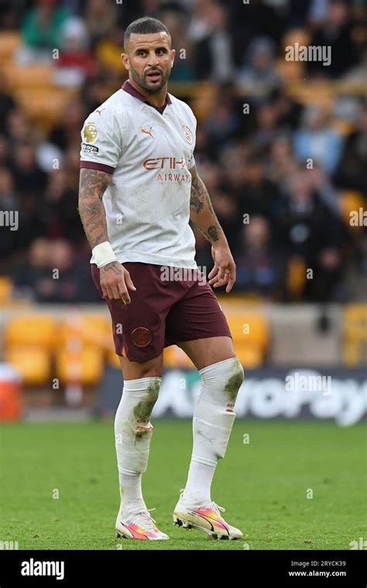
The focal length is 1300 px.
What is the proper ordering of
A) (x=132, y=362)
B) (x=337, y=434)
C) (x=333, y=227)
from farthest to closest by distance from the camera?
1. (x=333, y=227)
2. (x=337, y=434)
3. (x=132, y=362)

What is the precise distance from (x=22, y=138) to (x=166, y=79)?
10.5 meters

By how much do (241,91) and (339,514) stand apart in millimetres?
11108

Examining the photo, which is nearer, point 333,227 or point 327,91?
point 333,227

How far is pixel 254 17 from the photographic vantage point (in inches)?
732

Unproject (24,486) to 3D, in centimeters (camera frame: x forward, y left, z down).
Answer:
(902, 110, 133)

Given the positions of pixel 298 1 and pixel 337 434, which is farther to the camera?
pixel 298 1

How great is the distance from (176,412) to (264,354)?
209 cm

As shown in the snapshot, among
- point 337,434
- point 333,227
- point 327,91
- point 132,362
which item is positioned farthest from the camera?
point 327,91

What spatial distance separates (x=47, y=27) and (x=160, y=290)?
491 inches

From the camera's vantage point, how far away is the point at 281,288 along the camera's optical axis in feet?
52.2

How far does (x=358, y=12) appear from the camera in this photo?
18.4m

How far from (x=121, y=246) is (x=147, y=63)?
3.03ft

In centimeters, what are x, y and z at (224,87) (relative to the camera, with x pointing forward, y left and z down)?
(1734, -55, -275)

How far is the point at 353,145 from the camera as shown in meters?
16.8

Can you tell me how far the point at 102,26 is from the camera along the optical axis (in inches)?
718

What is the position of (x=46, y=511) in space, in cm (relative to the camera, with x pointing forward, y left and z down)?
(768, 81, 129)

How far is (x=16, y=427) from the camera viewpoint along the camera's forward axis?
13820 mm

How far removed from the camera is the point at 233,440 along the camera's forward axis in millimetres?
12461

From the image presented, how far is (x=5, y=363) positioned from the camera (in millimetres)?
15953

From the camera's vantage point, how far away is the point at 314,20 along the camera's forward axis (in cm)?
1839

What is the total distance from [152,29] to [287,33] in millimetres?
12445
